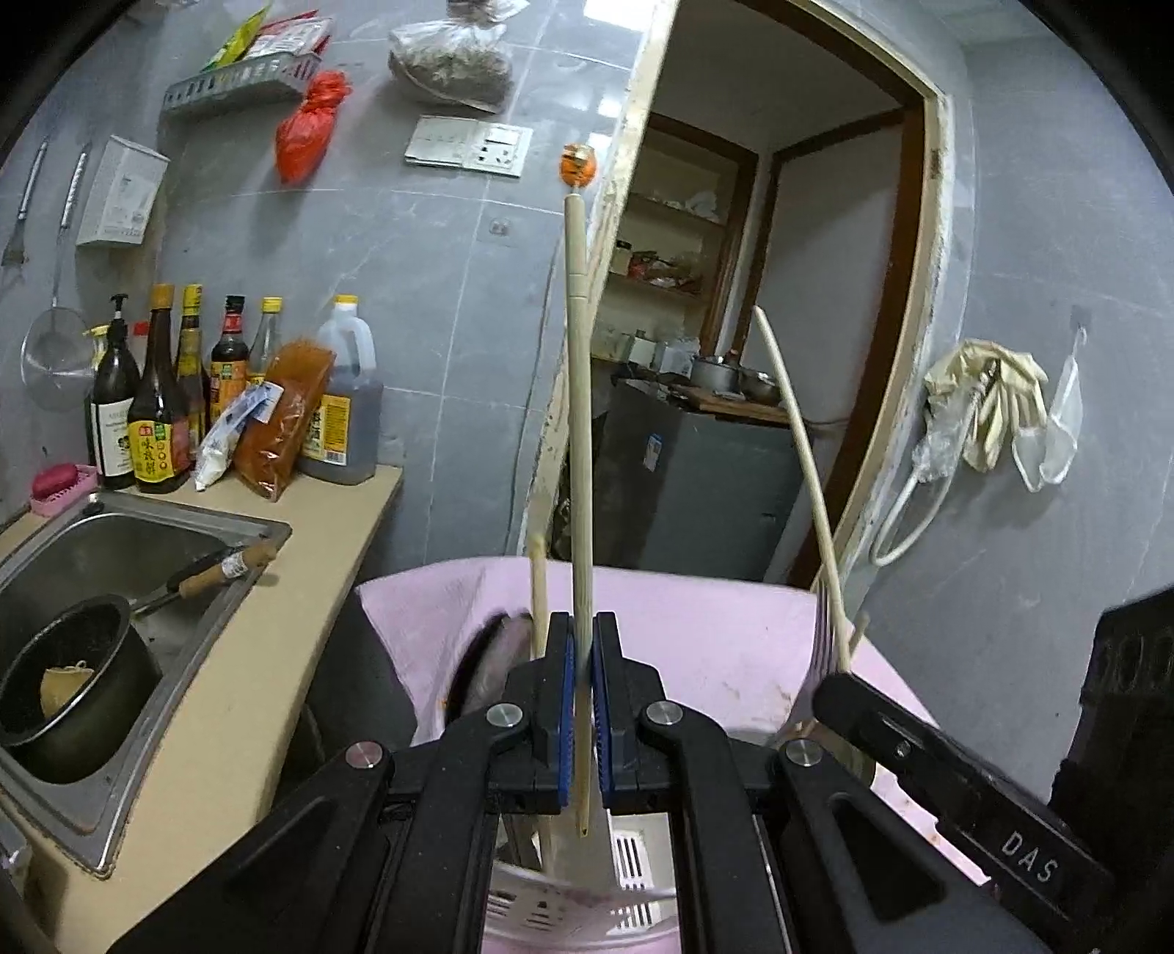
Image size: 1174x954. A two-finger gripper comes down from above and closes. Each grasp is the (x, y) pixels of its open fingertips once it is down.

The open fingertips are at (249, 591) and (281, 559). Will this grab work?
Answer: Yes

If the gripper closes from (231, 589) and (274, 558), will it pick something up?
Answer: Yes

